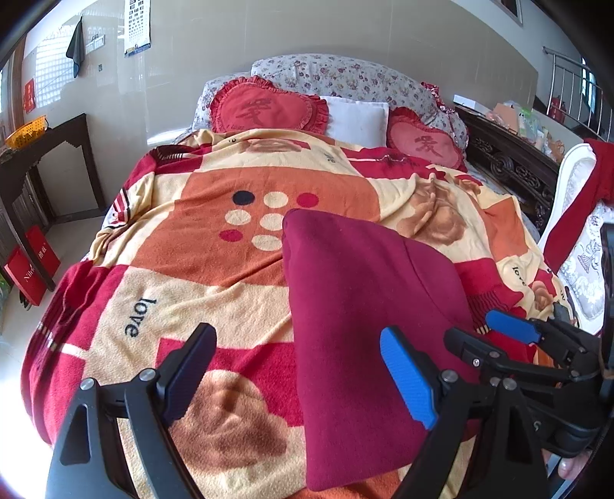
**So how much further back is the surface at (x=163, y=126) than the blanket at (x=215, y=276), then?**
31.0 in

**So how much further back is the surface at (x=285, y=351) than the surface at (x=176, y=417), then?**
6.1 in

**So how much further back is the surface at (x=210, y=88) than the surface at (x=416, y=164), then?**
9.0 in

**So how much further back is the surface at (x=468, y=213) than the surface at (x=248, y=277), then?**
4.3 in

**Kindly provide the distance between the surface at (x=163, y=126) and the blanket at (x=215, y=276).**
52.6 in

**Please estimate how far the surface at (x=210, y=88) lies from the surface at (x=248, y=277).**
36.7 in

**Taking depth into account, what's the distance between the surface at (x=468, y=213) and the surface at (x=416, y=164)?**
7.9 in

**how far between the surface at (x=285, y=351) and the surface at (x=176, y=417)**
6.4 in

